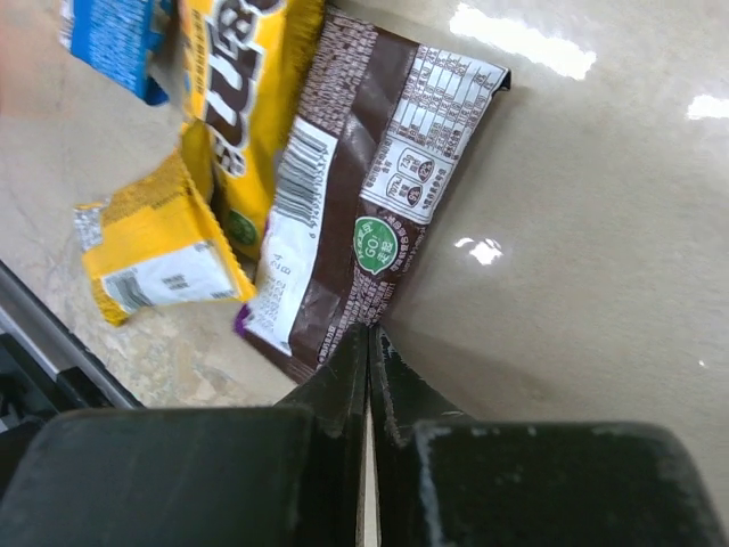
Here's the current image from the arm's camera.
If the small blue packet at (115, 34) and the brown-and-purple packet at (393, 107) are sorted by x with reverse=True, which ends up last, the small blue packet at (115, 34) or the brown-and-purple packet at (393, 107)?
a: the small blue packet
b: the brown-and-purple packet
=> a
Ignoring the half of the frame that the small blue packet at (115, 34) is missing from, which half remains to look at, right or left?
a: right
b: left
=> b
If this photo were rotated 180 degrees, would the small yellow candy bag at (155, 247) end up left of centre?
a: no
b: yes
=> a
